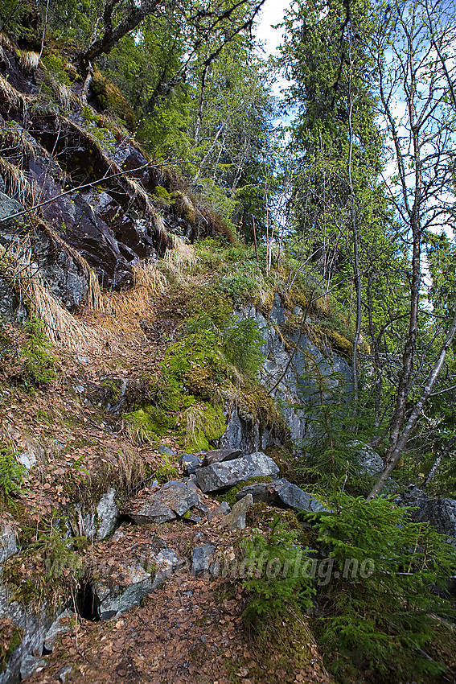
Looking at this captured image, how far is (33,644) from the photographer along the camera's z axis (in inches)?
76.2

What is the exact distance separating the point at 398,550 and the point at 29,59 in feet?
26.9

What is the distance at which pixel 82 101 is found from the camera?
6.24 meters

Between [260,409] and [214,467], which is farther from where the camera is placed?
[260,409]

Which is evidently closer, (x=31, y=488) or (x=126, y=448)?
(x=31, y=488)

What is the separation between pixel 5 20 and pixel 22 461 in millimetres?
6748

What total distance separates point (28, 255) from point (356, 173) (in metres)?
6.27

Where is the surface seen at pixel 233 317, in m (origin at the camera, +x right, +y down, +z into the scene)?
(0.09, -0.41, 5.63)

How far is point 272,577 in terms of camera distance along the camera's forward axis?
2037mm

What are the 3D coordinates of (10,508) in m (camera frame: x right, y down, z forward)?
(-1.46, 1.12, 2.24)

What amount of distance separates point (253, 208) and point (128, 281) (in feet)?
30.0

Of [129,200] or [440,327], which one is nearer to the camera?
[440,327]

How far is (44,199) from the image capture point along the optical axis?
4.89 meters

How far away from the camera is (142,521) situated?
2.90m

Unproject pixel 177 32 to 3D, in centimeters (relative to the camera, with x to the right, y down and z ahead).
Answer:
(-117, -712, 768)

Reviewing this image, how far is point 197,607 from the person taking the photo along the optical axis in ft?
7.55

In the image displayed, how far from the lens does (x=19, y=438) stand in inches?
105

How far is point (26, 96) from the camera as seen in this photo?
531 cm

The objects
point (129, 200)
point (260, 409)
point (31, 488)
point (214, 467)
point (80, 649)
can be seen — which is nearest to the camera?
point (80, 649)

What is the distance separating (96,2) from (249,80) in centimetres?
761

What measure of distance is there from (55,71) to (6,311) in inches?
196

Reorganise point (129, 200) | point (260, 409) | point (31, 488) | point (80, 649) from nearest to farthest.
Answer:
point (80, 649), point (31, 488), point (260, 409), point (129, 200)

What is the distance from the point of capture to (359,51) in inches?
205
